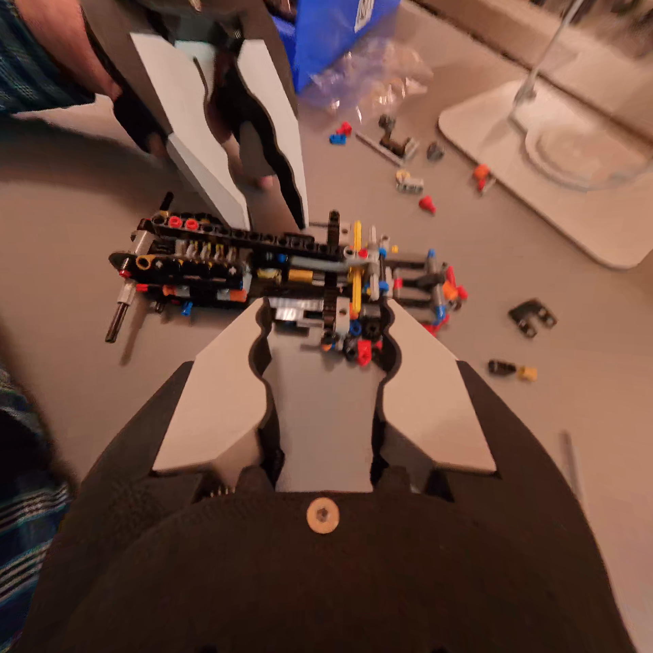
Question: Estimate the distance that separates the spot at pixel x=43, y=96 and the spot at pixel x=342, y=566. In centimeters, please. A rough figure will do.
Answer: About 31 cm.

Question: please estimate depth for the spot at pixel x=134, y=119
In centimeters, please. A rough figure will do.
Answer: About 15 cm.

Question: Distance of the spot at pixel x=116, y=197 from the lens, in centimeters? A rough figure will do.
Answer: About 21 cm.

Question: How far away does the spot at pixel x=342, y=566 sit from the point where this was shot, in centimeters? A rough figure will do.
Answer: About 4 cm.

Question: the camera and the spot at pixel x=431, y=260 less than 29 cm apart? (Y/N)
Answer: Y.

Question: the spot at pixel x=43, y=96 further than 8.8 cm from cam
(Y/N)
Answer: Y.

